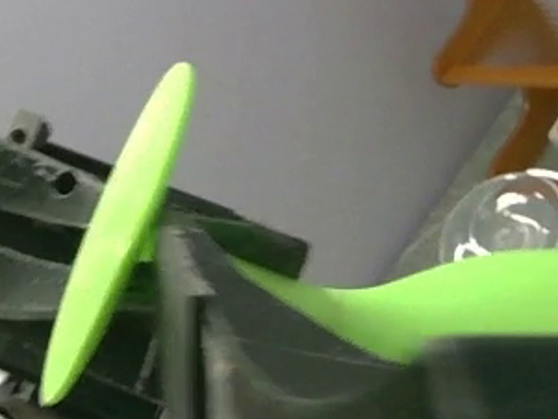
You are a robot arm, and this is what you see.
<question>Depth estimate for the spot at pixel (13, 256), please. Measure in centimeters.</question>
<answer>I'd estimate 21.7 cm.</answer>
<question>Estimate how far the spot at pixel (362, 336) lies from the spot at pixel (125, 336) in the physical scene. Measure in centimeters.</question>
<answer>7.7 cm or so.</answer>
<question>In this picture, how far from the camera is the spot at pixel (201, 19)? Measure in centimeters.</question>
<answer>The depth is 90.9 cm.</answer>
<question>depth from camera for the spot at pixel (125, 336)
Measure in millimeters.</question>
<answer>Somewhere near 225 mm.</answer>
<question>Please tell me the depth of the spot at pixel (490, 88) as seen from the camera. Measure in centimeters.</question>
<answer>It's 109.8 cm away.</answer>
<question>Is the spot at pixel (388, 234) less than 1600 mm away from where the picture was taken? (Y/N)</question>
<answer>Y.</answer>
